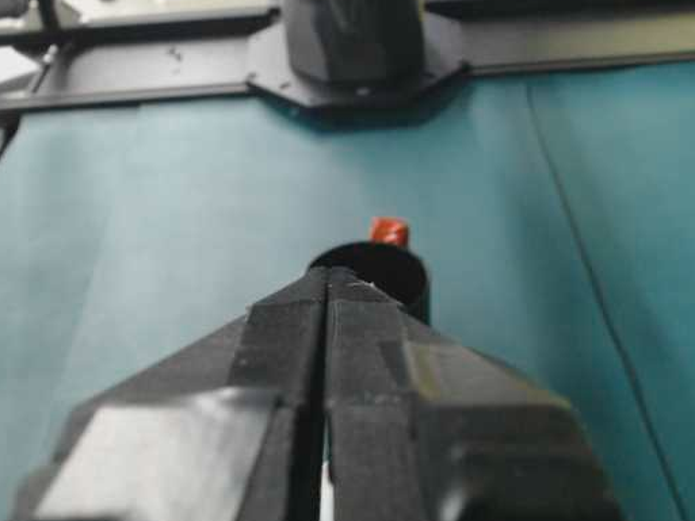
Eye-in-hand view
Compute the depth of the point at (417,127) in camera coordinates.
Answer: ~0.756 meters.
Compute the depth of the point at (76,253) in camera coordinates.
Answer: ~0.637 meters.
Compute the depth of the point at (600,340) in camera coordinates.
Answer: ~0.514 meters.
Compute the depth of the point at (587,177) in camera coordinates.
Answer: ~0.667 meters.
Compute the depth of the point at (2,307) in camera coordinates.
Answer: ~0.589 meters.
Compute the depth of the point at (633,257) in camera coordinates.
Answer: ~0.579 meters.
